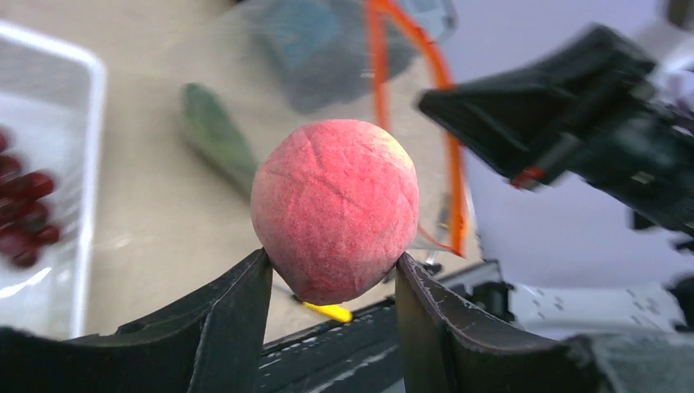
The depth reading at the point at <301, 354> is 443 mm.
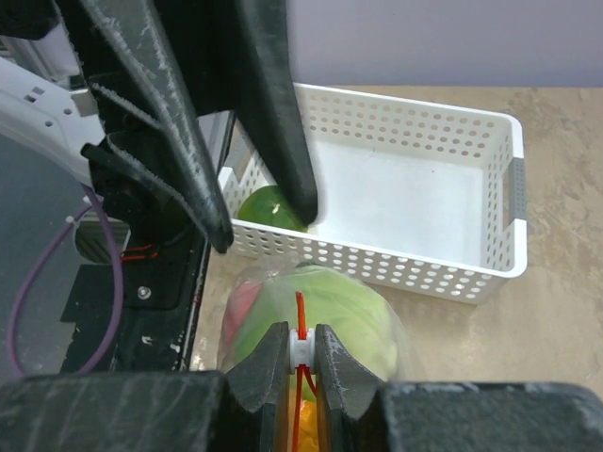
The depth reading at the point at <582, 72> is 603 mm.
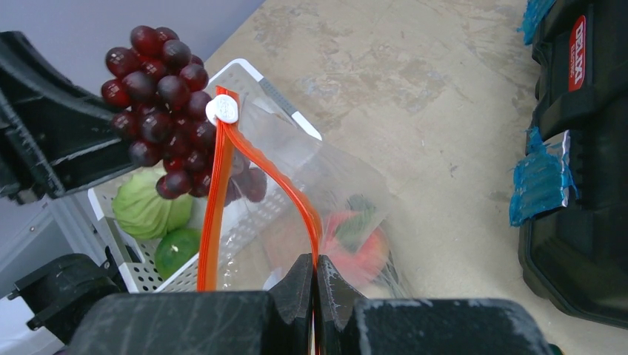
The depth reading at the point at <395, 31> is 516 mm.
